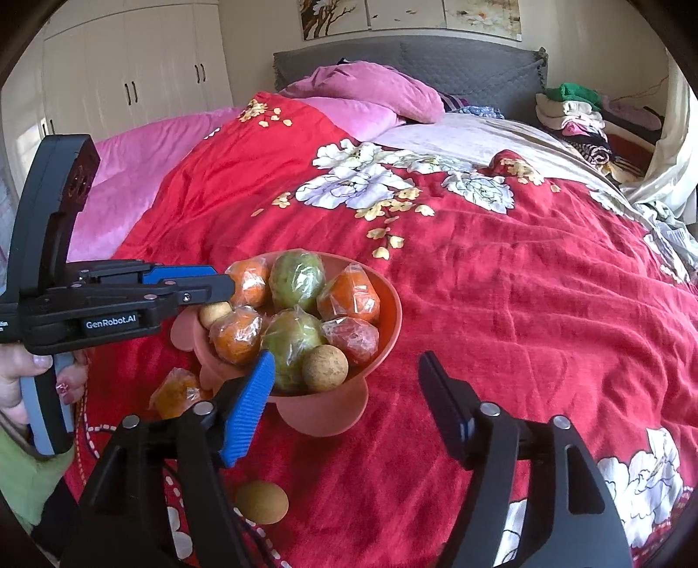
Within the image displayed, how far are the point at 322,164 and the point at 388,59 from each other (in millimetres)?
1732

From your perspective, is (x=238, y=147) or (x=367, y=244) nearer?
(x=367, y=244)

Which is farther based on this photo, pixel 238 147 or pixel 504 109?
pixel 504 109

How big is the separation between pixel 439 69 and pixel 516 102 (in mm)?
579

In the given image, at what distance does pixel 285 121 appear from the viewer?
0.414 metres

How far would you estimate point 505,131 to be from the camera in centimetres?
81.0

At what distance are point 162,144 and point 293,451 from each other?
1.716 ft

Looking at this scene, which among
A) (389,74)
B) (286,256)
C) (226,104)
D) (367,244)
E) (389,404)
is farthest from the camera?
(226,104)

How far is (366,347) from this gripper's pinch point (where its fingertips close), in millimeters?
15

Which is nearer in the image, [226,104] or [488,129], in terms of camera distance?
[488,129]

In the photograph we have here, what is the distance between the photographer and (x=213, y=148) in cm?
35.3

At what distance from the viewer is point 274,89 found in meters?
1.904

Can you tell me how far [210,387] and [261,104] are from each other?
0.512 metres

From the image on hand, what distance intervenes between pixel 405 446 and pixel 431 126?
1.032 metres

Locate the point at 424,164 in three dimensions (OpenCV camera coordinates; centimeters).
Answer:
(13.5, -20.9, 40.8)

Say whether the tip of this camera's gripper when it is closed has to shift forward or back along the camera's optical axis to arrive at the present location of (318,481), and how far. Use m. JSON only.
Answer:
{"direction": "back", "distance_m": 0.020}

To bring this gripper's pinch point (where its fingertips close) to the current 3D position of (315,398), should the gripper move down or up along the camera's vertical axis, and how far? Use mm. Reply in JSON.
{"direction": "down", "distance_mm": 20}

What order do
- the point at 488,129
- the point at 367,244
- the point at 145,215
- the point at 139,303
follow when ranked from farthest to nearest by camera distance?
the point at 488,129 > the point at 145,215 > the point at 367,244 > the point at 139,303

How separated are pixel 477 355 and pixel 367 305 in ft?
0.249

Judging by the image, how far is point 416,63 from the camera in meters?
1.337

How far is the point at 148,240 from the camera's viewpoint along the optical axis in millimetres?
328

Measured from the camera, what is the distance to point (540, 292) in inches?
6.56

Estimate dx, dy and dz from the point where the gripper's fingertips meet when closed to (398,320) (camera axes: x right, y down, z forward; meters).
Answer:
(0.031, -0.017, 0.030)

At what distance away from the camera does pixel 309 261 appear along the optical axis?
0.196m

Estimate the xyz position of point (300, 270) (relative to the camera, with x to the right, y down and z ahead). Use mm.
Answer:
(-32, -13, 190)

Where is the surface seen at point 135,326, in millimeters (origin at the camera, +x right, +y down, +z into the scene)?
(-101, 19, 99)

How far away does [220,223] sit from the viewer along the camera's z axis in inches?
12.14
